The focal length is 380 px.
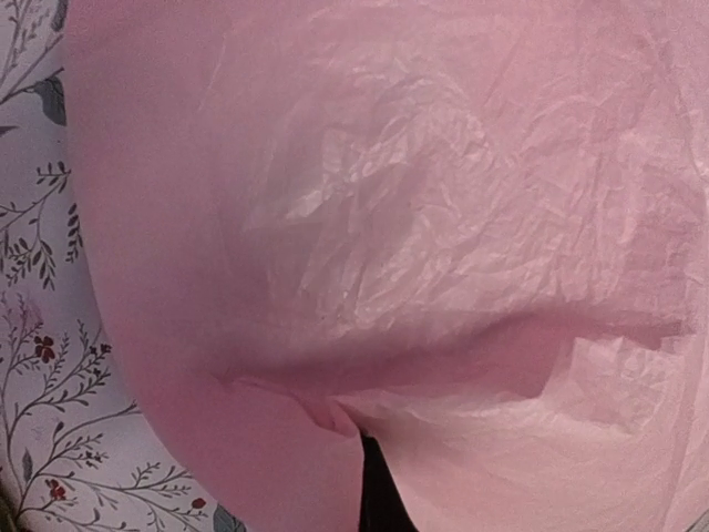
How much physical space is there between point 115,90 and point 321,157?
0.096 metres

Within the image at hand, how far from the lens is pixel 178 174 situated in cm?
12.8

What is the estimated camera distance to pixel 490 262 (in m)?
0.128

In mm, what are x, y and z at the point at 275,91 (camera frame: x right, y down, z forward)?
(-27, -60, 124)

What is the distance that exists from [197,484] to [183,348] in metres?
0.069

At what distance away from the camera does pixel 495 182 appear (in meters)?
0.127

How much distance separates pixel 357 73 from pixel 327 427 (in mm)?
124

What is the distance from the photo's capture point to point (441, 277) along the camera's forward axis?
12.7 cm

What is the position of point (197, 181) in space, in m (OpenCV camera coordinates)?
(-0.056, -0.029, 0.128)

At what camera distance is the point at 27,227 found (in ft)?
0.422

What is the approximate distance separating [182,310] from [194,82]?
88mm

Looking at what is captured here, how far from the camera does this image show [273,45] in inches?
4.84

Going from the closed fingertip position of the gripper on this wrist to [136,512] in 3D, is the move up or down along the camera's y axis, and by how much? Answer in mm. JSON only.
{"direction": "down", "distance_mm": 78}

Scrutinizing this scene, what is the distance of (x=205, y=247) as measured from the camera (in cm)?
13.1

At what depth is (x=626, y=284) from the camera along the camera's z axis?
133mm

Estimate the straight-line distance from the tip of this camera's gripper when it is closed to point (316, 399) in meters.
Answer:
0.034

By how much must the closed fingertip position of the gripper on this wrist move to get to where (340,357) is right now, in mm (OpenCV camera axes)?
(-4, -18, 35)

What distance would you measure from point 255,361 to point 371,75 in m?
0.111

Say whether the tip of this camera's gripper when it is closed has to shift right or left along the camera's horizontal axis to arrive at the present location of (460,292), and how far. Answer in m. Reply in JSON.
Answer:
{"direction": "right", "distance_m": 0.038}

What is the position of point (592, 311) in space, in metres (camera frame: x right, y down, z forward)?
(0.100, 0.021, 0.135)

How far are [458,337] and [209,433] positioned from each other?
0.102 metres

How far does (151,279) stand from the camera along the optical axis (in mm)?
133
